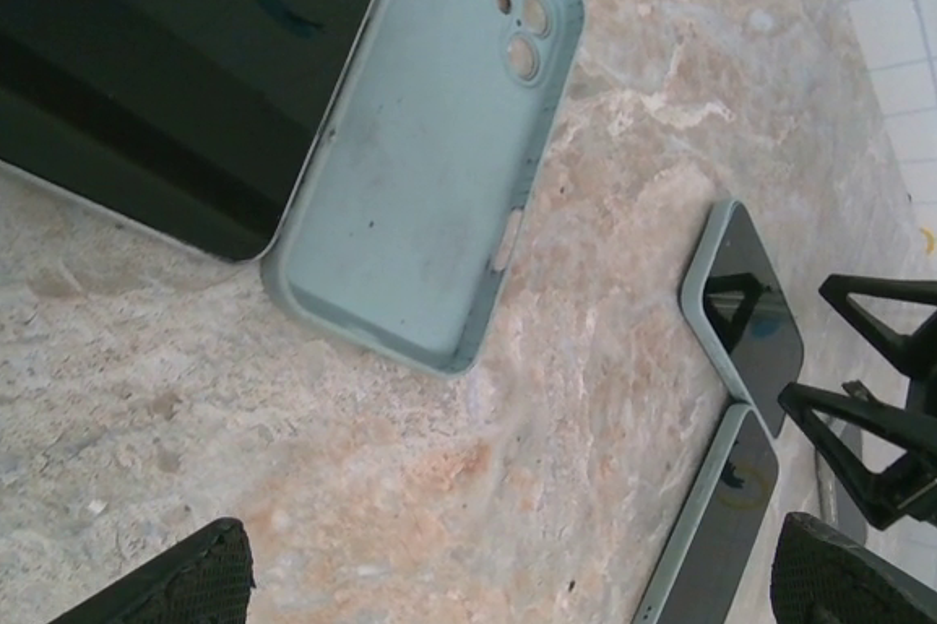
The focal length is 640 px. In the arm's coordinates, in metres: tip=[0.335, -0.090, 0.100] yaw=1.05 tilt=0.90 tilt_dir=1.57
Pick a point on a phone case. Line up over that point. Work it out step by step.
Phone case: pixel (392, 254)
Where the gripper would land: (236, 446)
Offset right in the picture: about 0.049 m
Offset up in the picture: about 0.049 m
Picture right, in the arm's axes = (cos(yaw), sin(yaw)) = (cos(1.05), sin(1.05)) = (0.498, 0.867)
Picture up, in the arm's axes = (-sin(yaw), cos(yaw)) = (-0.867, 0.498)
Move = offset right * picture right + offset up * picture up = 0.049 * (0.498, 0.867) + 0.049 * (-0.867, 0.498) = (-0.018, 0.067) m
New position = tip + move = (0.335, -0.090) + (-0.018, 0.067) = (0.317, -0.023) m
Length of the move = sqrt((-0.018)^2 + 0.067^2) = 0.069 m
Lined up to begin with (within 0.02 m)? 0.069 >= 0.02, so no
